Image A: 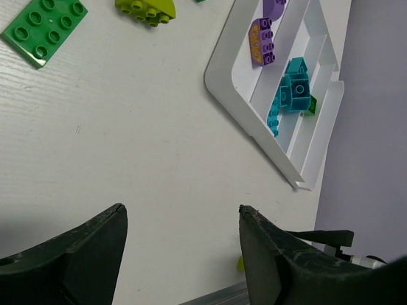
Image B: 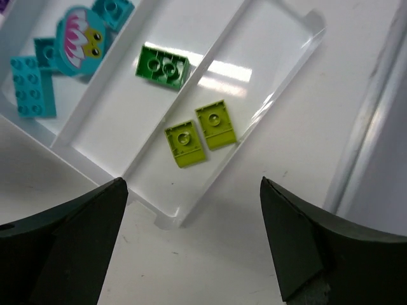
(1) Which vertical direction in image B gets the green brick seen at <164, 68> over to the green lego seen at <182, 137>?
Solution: down
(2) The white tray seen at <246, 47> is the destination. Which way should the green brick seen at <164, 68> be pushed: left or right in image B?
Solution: right
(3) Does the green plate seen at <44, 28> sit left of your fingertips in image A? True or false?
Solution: True.
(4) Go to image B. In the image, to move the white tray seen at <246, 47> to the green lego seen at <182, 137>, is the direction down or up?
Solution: down
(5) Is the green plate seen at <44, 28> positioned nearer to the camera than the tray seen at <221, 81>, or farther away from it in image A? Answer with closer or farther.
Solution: closer
